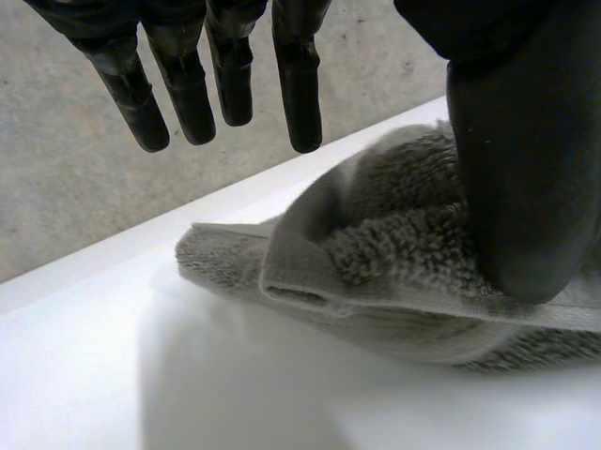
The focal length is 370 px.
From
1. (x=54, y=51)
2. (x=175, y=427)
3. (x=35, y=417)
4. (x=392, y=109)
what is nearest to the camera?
(x=175, y=427)

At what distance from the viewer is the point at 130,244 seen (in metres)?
0.428

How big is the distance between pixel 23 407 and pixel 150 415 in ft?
0.278

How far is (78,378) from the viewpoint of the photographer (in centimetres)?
19.5

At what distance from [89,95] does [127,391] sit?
0.430 metres

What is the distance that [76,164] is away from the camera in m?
0.480

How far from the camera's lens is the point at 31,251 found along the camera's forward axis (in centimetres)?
48.0

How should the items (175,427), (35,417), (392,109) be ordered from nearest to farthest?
(175,427), (35,417), (392,109)

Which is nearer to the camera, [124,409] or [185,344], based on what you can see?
[124,409]

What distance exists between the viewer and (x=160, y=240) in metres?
0.398

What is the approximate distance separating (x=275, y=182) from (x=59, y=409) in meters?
0.354

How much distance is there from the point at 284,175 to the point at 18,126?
1.089 feet

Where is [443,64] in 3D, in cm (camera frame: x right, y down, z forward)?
(26.9, -31.0, 69.1)

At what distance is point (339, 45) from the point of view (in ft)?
1.954

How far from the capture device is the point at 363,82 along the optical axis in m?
0.628

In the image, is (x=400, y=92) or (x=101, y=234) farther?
(x=400, y=92)

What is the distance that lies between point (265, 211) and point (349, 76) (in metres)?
0.356

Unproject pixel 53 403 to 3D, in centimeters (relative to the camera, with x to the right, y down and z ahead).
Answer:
(-12.4, 8.8, 18.2)

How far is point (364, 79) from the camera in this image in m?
0.627

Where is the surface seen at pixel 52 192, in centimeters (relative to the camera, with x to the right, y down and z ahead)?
(-32.4, -4.6, 47.5)

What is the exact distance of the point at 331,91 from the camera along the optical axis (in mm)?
608

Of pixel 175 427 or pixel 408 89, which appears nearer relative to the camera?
pixel 175 427

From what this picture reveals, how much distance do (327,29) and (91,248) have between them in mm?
476
